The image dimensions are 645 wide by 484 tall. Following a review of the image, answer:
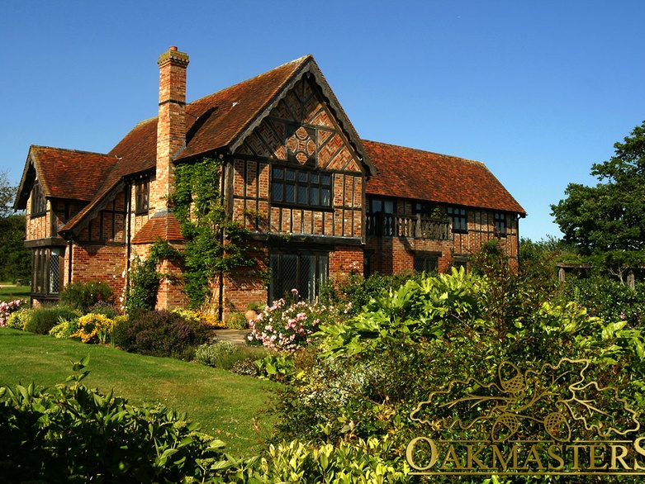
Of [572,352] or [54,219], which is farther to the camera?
[54,219]

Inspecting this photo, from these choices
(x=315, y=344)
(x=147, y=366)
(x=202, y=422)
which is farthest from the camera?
(x=147, y=366)

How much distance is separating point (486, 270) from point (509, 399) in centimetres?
155

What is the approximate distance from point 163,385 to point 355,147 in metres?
14.3

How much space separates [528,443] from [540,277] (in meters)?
1.65

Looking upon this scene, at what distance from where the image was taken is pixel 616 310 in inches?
449

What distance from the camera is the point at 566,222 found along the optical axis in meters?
42.4

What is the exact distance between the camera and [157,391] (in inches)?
406

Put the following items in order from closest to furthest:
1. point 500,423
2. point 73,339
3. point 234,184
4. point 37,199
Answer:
point 500,423 < point 73,339 < point 234,184 < point 37,199

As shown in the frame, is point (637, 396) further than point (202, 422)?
No

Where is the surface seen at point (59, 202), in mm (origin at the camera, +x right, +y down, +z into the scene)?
(-9993, -1494, 24242)

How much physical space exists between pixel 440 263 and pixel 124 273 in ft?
45.2

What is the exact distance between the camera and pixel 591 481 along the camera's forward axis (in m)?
4.31

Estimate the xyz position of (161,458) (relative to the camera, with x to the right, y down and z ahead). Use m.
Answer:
(-0.91, 1.23, 3.63)

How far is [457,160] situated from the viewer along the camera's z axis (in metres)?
35.4

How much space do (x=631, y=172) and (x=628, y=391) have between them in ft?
134

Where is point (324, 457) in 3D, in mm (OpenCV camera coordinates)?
(10, 1296, 3855)

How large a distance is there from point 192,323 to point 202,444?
11.4 meters

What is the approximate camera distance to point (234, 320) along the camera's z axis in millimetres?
19747

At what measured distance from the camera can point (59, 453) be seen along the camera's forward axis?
358 cm

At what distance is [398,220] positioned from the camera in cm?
2776

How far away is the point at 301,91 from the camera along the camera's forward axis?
72.0 feet

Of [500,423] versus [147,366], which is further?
[147,366]
